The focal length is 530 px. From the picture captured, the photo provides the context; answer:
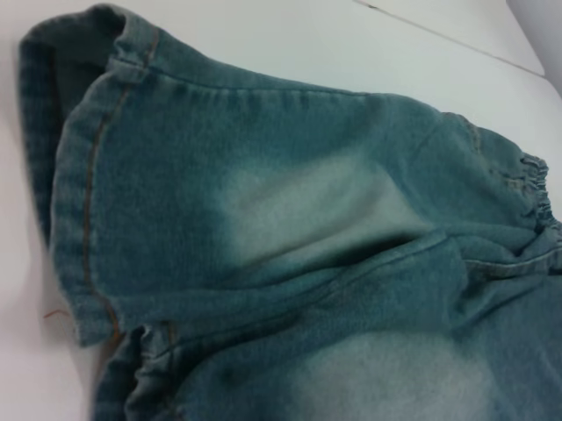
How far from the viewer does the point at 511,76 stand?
2.360 feet

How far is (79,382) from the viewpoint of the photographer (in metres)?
0.198

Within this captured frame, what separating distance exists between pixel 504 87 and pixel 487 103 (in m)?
0.087

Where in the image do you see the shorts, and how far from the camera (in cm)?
(290, 219), 29.5 cm

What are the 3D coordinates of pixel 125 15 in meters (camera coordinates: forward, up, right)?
(0.230, 0.085, -0.064)

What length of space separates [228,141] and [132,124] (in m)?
0.064

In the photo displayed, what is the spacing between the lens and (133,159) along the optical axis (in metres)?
0.252

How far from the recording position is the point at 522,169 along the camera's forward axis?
1.689ft

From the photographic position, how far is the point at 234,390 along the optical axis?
22.4 cm

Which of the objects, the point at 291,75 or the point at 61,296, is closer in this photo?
the point at 61,296

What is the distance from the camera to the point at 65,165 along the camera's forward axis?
22.6 centimetres

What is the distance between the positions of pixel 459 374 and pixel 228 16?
0.915 ft

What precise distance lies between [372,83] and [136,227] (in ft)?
0.947

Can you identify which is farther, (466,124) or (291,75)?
(466,124)

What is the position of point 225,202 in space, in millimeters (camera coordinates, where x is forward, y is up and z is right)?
(275, 6, -26)

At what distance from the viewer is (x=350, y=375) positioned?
0.277 metres

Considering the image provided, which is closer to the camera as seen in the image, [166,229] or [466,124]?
[166,229]

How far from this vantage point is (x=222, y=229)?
0.262 m
